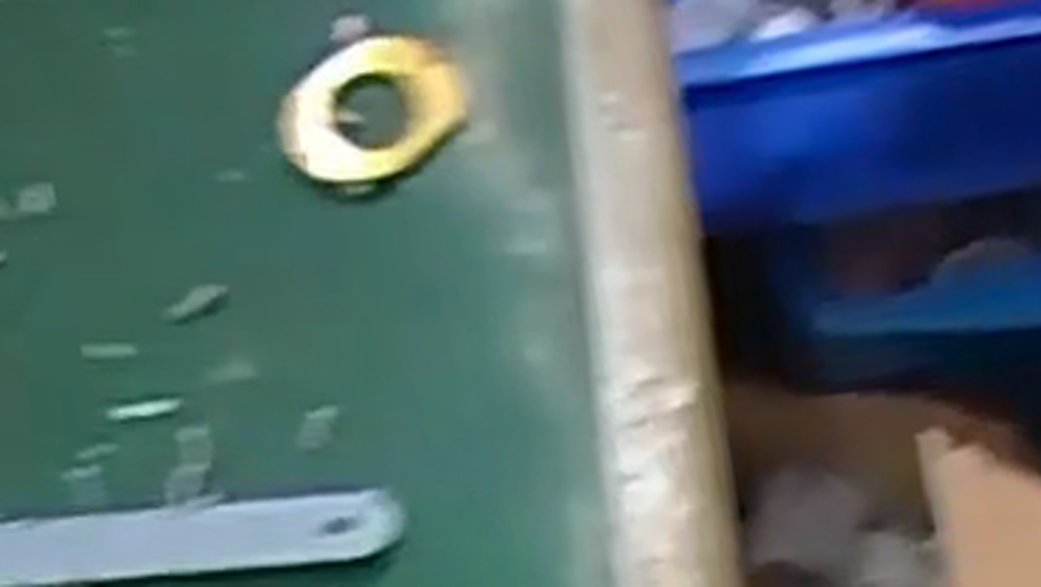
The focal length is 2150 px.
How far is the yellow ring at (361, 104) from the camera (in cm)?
48.2
